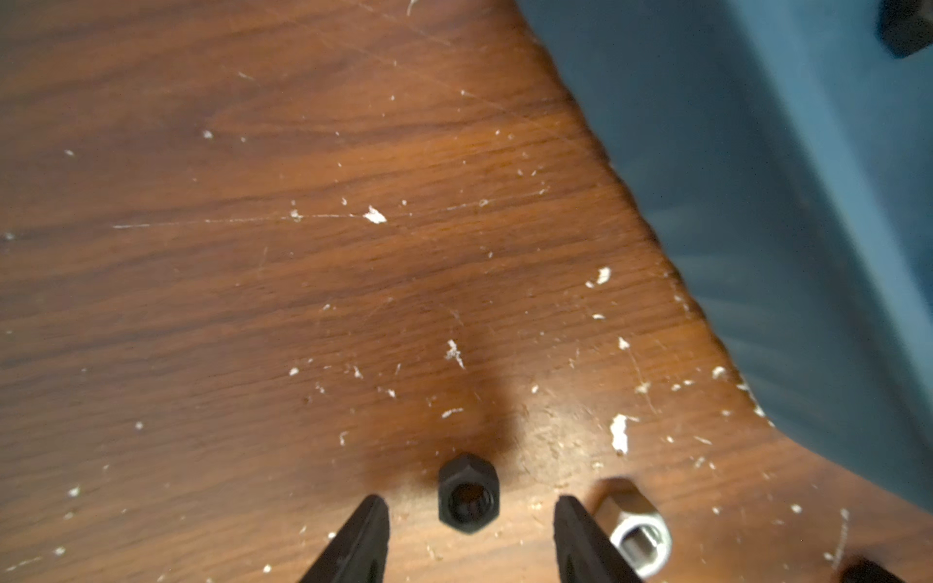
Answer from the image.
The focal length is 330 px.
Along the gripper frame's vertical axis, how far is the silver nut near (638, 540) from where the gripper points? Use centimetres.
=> 3.4 cm down
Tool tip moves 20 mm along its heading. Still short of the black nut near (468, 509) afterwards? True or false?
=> false
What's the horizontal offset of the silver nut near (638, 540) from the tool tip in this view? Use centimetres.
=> 6.2 cm to the right
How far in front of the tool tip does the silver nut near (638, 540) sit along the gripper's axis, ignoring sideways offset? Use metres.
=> 0.010 m
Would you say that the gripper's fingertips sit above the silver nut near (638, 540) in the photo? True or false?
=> true
